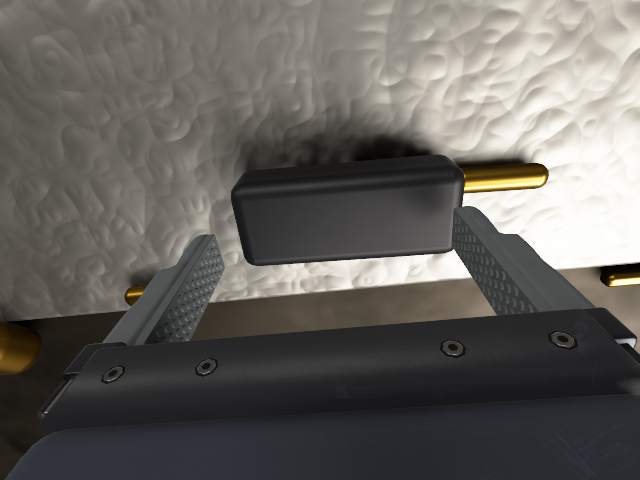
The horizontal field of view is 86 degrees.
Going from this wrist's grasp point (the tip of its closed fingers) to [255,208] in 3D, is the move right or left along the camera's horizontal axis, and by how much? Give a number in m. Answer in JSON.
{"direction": "left", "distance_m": 0.039}

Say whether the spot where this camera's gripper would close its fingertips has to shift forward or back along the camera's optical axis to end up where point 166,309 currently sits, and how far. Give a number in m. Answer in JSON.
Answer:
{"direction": "back", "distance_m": 0.049}

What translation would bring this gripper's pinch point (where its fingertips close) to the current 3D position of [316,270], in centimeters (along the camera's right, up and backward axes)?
(-0.9, -2.1, -6.9)

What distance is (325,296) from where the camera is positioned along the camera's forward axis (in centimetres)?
26.1

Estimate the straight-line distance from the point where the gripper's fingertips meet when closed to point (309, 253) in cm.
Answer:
2.6

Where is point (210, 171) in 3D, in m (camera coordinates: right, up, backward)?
(-0.064, 0.040, -0.201)

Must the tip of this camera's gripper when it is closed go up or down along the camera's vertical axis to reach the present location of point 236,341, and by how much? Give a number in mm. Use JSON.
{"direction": "down", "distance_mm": 23}

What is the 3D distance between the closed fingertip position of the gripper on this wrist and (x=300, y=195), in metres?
0.028

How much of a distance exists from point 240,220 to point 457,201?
110 millimetres

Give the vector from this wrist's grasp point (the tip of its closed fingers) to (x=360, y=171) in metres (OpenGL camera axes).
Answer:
(0.014, 0.034, -0.008)

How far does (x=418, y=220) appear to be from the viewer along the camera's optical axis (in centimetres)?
17.5

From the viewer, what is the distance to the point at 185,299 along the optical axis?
127mm

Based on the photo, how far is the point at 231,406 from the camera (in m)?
0.063

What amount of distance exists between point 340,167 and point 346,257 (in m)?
0.048

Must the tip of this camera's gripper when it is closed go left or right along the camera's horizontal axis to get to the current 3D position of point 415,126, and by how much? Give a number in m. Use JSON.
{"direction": "right", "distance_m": 0.046}

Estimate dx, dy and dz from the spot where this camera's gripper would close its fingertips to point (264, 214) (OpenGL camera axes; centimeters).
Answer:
(-3.5, 1.3, -1.1)

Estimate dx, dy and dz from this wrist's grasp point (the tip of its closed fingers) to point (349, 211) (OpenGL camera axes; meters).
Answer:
(0.009, 0.014, -0.010)

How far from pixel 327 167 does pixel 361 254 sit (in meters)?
0.050

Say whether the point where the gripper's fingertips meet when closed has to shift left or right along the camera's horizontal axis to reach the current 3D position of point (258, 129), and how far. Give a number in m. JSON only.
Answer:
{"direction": "left", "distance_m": 0.040}

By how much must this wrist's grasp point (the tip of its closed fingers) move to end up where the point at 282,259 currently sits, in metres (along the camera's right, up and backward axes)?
(-0.027, -0.011, -0.024)
